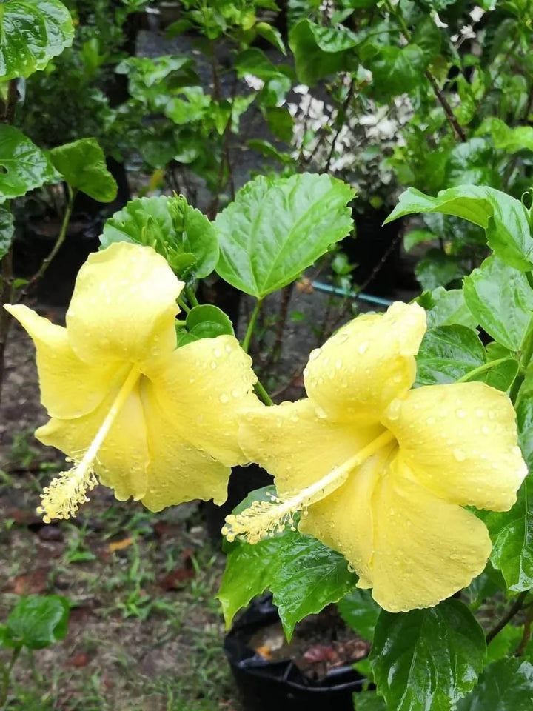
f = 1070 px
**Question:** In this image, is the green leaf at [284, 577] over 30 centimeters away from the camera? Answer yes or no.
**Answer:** yes

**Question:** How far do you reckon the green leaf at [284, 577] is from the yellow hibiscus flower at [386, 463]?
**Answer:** 11.2 centimeters

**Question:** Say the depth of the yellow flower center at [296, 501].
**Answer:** 46.0 centimeters

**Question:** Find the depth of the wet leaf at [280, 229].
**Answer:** 59.2 centimeters

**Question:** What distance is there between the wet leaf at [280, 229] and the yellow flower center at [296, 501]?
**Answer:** 18.6 centimeters

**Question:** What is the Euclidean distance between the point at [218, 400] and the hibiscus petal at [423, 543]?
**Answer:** 10.6 centimeters

